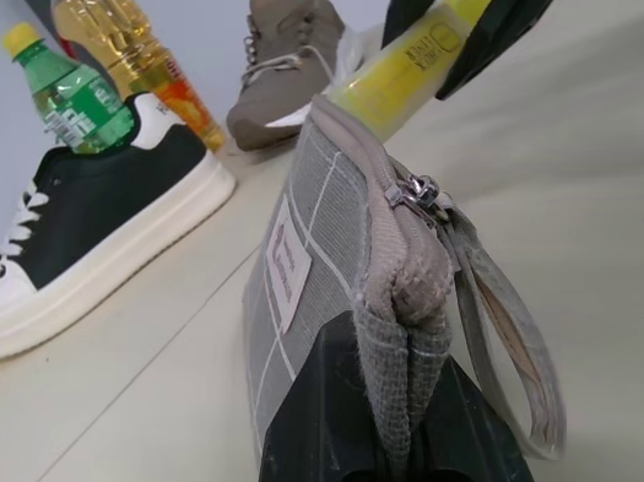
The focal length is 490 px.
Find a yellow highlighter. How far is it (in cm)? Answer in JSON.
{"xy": [402, 77], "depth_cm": 17.8}
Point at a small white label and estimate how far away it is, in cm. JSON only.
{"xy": [288, 259], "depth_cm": 15.0}
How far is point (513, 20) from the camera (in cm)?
16.5
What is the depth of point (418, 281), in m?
0.064
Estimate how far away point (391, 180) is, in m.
0.091
